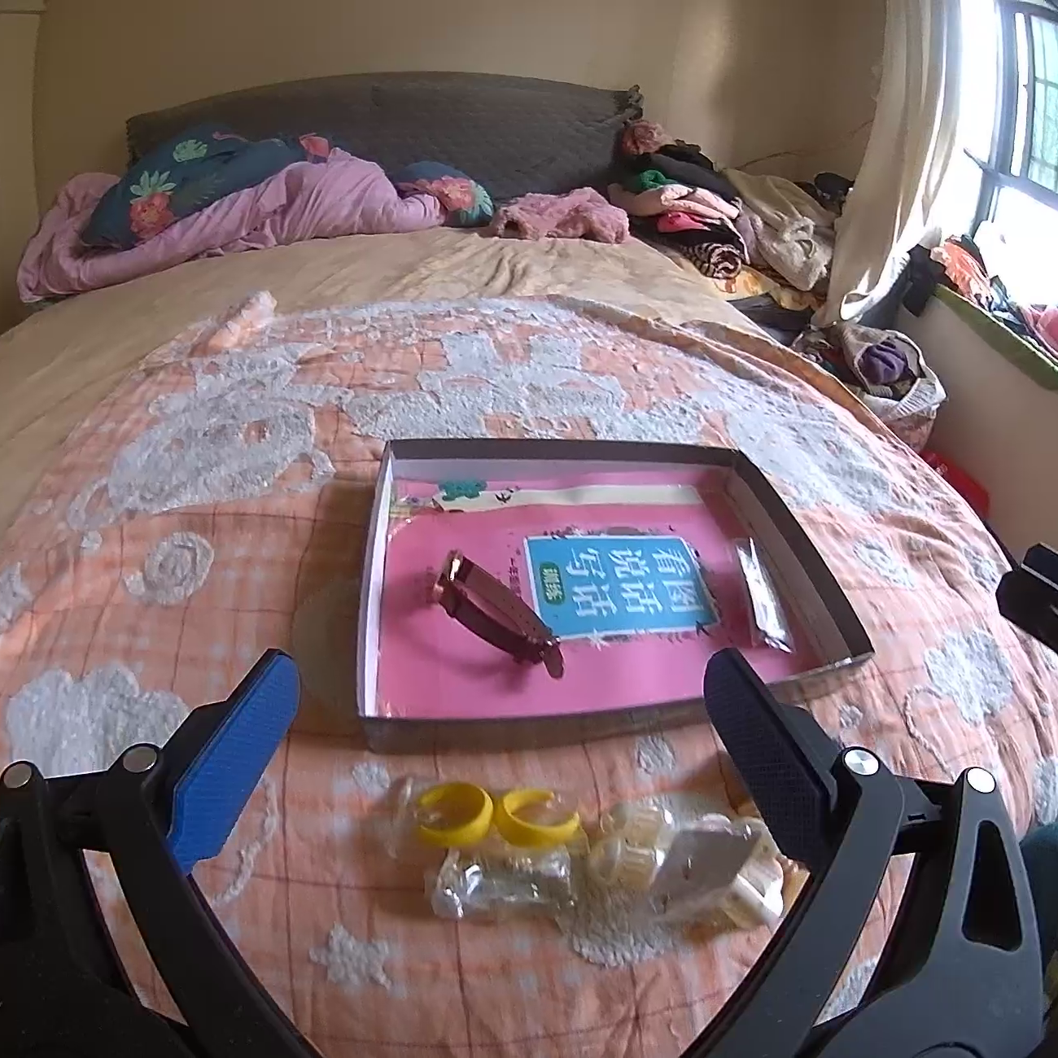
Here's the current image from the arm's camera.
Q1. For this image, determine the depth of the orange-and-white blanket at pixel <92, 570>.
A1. roughly 27.8 cm

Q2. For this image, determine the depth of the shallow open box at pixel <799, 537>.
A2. roughly 32.7 cm

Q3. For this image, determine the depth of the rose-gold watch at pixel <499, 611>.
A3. roughly 27.2 cm

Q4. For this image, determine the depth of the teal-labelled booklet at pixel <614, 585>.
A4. roughly 31.9 cm

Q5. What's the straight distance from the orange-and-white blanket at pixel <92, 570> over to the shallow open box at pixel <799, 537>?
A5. roughly 52.6 cm

